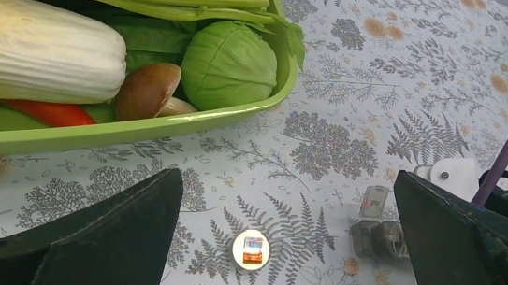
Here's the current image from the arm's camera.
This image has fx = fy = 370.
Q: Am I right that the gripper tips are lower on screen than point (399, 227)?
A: no
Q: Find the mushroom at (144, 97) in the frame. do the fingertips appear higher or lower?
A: lower
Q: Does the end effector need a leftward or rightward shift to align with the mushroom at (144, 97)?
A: left
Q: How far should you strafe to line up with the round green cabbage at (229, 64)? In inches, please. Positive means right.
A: -2.2
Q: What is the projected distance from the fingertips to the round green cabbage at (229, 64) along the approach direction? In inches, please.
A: 7.2
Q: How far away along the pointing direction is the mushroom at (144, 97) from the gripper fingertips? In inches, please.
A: 5.8
